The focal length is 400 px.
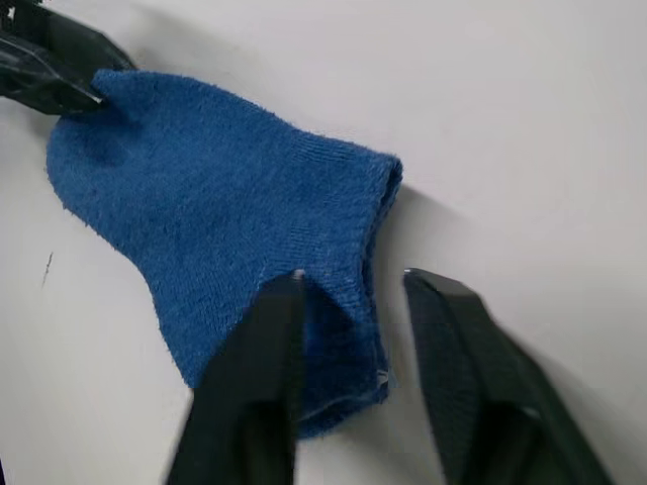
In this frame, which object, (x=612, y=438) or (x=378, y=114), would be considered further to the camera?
(x=378, y=114)

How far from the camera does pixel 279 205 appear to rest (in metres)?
0.123

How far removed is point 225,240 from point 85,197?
0.232ft

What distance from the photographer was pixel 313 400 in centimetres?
9.6

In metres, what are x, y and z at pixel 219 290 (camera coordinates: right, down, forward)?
(-0.031, 0.015, 0.118)

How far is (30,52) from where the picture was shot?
0.538ft

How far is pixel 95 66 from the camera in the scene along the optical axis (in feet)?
0.615

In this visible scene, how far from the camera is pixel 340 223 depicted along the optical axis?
0.359 feet

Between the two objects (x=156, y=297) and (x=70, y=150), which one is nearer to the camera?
(x=156, y=297)

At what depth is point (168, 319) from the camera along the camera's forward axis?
121 millimetres

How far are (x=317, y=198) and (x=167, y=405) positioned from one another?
0.270 feet

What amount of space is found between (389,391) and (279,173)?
2.89 inches

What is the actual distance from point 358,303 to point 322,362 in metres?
0.017

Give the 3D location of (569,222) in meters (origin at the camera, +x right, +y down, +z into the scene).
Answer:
(0.074, -0.005, 0.117)

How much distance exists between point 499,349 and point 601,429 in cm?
5.4

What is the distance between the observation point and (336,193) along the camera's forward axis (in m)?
0.115

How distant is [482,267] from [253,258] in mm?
68

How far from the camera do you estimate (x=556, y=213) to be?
0.119 m

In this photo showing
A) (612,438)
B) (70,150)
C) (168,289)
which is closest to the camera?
(612,438)

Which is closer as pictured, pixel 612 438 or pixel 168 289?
pixel 612 438

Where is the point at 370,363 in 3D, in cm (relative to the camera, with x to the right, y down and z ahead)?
(1.2, 3.0, 9.6)

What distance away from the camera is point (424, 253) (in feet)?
0.401

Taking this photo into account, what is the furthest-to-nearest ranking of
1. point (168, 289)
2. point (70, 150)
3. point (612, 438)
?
point (70, 150), point (168, 289), point (612, 438)
